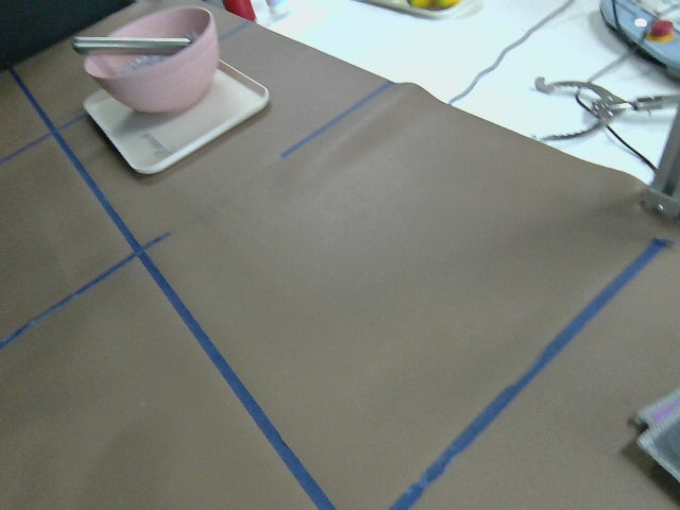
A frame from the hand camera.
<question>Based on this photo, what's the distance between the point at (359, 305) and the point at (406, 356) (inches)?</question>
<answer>about 2.7 in</answer>
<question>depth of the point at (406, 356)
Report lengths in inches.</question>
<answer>about 15.9 in</answer>
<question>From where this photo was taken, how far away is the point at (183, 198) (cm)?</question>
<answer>about 61.4 cm</answer>
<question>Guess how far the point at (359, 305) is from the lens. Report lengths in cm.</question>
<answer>about 44.8 cm</answer>
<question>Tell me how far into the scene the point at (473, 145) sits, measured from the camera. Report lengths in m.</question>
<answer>about 0.555 m</answer>
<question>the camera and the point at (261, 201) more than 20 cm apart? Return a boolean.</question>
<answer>true</answer>
